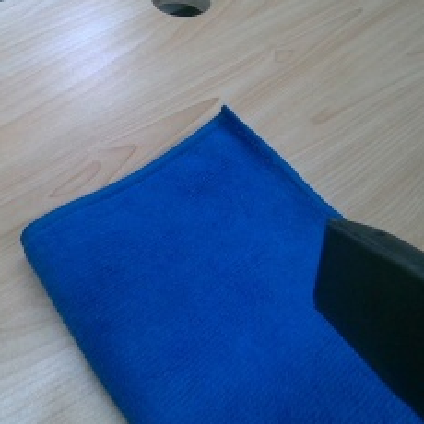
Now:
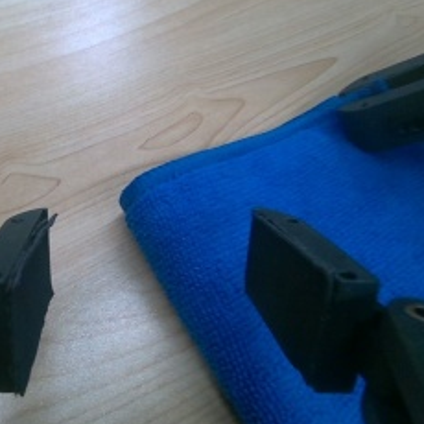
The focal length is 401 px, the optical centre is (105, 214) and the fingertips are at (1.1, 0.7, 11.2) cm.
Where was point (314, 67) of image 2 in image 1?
[198, 108]
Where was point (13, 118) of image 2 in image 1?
out of view
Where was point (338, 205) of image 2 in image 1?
[197, 223]
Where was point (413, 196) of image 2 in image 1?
[261, 208]
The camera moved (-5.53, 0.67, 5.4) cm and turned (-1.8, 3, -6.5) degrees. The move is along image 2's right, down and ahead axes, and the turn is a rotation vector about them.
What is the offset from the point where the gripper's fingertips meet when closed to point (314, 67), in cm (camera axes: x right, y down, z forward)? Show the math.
Match in image 1: (198, 108)
Lens distortion: small
Corrected for the turn = (198, 108) rotated by (1.8, -3, 6.5) degrees = (189, 106)
Shift in x = 189 - 314 = -125 px
Pixels from centre = 189 - 105 = 84 px
Depth = (focal length × move right - pixels from centre × move ahead) / shift = (401 × (-5.53) - 84 × 5.4) / (-125) = (-2217.53 - 453.6) / (-125) = -2671.13 / (-125) = 21.4 cm
Right of the camera ≈ 11.3 cm
Down from the camera ≈ -8.0 cm
Offset = (right, down, depth) - fingertips = (11.3, -8.0, 21.4) - (1.1, 0.7, 11.2) = (10.2, -8.7, 10.2) cm
Between the fingers? no
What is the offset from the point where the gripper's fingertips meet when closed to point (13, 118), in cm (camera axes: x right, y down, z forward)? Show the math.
Match in image 1: out of view, so can't triangulate
Depth ≈ 16.8 cm
Right of the camera = (x - centre x) × depth / focal length = (13 - 105) × 16.8 / 401 = -3.9 cm
Down from the camera = (y - centre y) × depth / focal length = (118 - 214) × 16.8 / 401 = -4.0 cm
Offset = (right, down, depth) - fingertips = (-3.9, -4.0, 16.8) - (1.1, 0.7, 11.2) = (-5.0, -4.7, 5.6) cm
Between the fingers? no
